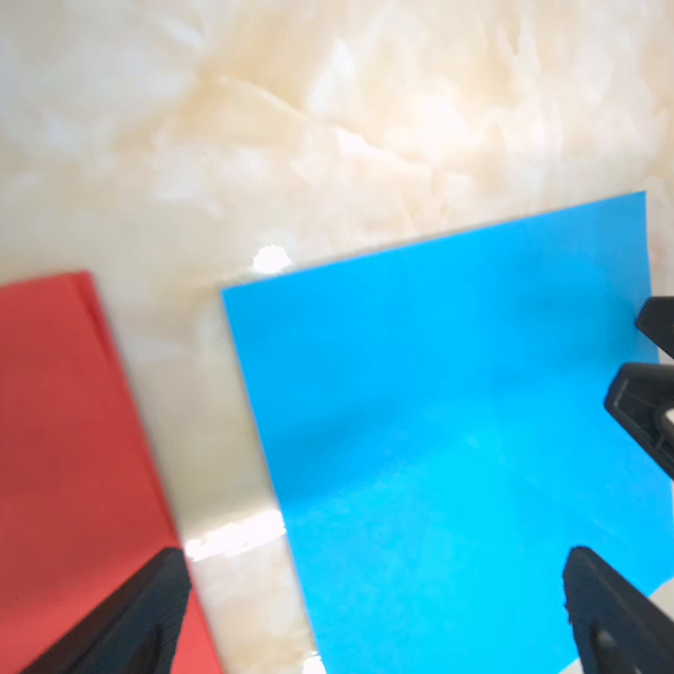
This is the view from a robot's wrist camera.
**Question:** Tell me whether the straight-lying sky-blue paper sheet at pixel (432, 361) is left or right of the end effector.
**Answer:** Right

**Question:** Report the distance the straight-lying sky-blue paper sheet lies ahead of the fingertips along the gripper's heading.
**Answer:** 0.070 m

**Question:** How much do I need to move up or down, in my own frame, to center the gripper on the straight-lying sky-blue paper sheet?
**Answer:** 0.015 m up

